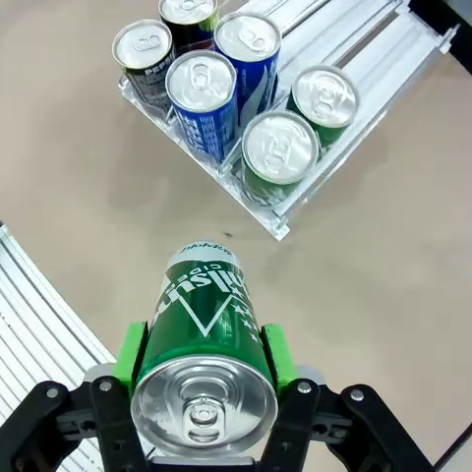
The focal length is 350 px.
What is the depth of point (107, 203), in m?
0.39
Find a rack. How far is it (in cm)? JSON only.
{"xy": [381, 43], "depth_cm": 35.5}
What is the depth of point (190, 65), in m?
0.24
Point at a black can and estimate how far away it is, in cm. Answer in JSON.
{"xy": [191, 20], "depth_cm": 25.9}
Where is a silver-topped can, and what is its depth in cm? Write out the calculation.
Position in the image: (280, 145)
Opposite edges: (243, 157), (317, 157)
Span in pixels = 317 − 243 = 74 px
Real span ≈ 5.1 cm
Depth = focal length × real span ÷ span in pixels = 350 × 5.1 ÷ 74 = 24.1 cm
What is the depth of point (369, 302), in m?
0.35
